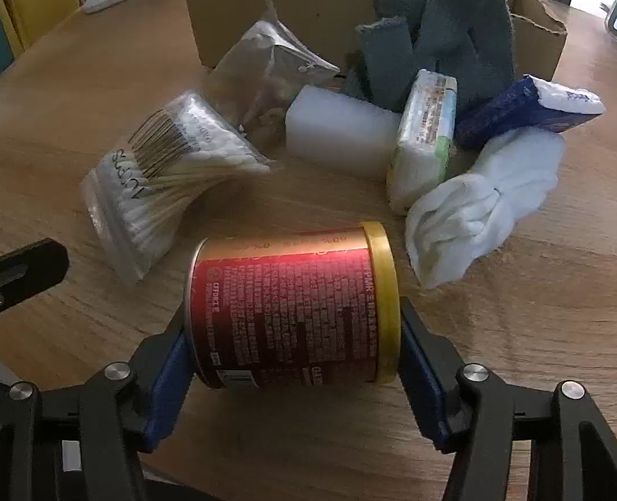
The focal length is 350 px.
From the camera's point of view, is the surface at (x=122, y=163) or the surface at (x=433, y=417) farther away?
My answer is the surface at (x=122, y=163).
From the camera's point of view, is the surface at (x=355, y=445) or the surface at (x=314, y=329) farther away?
My answer is the surface at (x=355, y=445).
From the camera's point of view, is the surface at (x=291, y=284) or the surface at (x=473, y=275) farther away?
My answer is the surface at (x=473, y=275).
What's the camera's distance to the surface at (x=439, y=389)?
About 75 mm from the camera.
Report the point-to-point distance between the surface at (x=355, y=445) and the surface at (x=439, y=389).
I get 63 mm.
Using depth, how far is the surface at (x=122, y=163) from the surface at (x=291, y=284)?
It's about 119 mm.
